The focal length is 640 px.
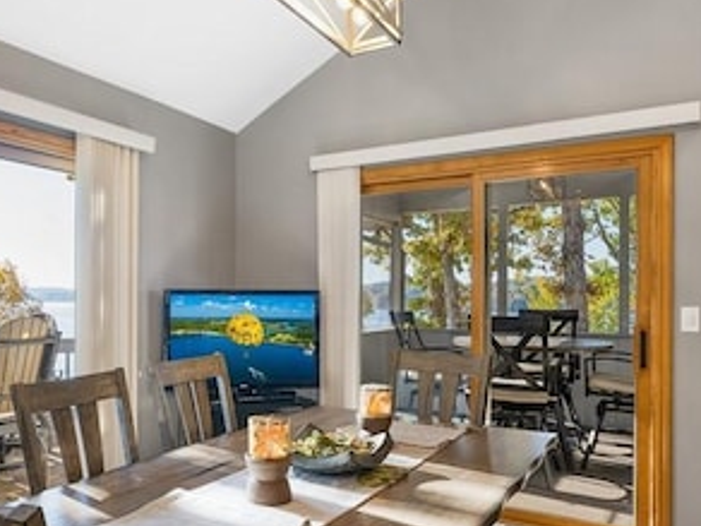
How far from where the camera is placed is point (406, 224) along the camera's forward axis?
4231 mm

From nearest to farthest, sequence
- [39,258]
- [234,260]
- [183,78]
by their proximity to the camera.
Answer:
1. [39,258]
2. [183,78]
3. [234,260]

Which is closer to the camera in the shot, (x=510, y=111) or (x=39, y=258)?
(x=39, y=258)

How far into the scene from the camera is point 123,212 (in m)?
3.52

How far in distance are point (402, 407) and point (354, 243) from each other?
49.8 inches

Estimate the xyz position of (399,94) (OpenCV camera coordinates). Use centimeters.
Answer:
(26, -103, 410)

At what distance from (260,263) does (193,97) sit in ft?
4.00

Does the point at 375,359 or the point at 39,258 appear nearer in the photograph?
the point at 39,258

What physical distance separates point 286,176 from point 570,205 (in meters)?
1.75

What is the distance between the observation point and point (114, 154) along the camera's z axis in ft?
11.4

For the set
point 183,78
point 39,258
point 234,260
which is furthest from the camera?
point 234,260

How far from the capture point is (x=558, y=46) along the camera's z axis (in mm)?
3748

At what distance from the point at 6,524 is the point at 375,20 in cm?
180

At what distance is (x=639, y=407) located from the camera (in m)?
3.61

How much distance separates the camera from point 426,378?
112 inches

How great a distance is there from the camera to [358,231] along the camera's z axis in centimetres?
415

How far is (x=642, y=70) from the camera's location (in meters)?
3.60

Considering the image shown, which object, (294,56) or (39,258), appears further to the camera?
(294,56)

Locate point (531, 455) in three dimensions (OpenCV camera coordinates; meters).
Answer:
(0.56, 0.62, 2.19)

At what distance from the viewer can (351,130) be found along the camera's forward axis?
4226mm

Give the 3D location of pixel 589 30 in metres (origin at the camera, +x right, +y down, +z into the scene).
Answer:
(1.21, -1.22, 3.70)

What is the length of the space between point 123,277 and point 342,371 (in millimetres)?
1517

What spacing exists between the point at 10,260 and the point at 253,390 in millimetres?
1606
